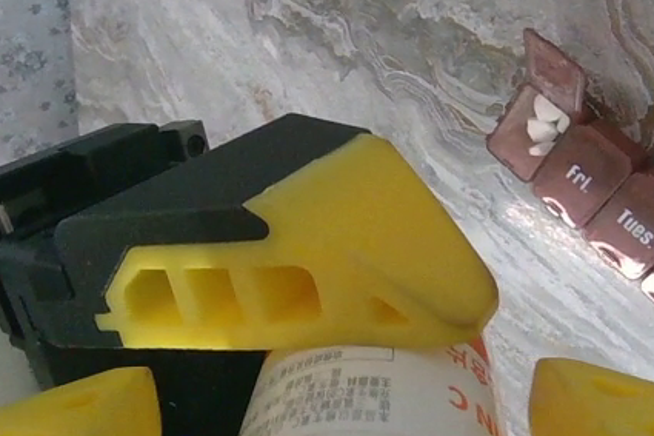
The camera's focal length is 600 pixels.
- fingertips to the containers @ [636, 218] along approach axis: 128 mm.
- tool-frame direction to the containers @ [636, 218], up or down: Down.
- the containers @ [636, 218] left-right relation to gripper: Right.
